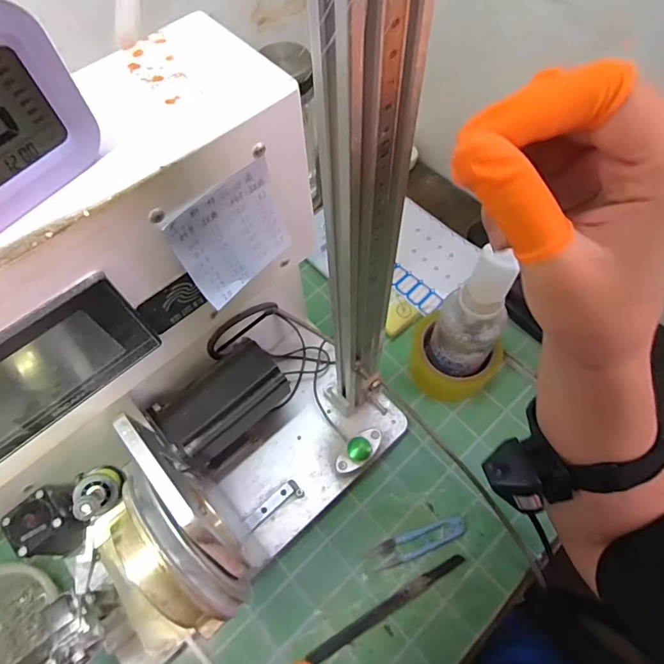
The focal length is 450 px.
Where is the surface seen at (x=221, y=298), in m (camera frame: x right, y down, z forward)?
(-0.074, -0.023, 0.305)

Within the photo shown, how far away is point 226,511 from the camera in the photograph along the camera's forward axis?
443 mm

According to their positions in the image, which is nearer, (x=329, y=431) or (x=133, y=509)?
(x=133, y=509)

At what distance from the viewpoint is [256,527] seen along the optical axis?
17.59 inches

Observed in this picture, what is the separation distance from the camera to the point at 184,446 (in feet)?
1.268

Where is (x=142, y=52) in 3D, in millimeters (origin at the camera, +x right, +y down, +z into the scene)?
(-112, -165, 268)

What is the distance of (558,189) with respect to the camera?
211mm

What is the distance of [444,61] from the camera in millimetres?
505

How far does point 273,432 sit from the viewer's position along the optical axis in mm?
498

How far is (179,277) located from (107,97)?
0.105 metres

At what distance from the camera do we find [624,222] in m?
0.172

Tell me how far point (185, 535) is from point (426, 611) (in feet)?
0.904

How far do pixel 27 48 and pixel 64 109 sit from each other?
0.088ft

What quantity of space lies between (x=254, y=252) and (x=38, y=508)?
291mm

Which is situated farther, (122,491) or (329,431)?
(329,431)

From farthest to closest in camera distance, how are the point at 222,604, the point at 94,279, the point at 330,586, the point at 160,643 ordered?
the point at 330,586, the point at 160,643, the point at 222,604, the point at 94,279

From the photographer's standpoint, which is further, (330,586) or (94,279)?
(330,586)

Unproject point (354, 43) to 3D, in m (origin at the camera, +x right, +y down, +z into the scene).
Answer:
(0.007, -0.089, 0.140)

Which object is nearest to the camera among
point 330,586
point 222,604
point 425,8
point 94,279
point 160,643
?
point 425,8

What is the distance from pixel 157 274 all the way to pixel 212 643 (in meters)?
0.357

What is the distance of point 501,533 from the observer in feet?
1.501

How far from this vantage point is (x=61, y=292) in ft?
0.778

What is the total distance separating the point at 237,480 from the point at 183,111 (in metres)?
0.355
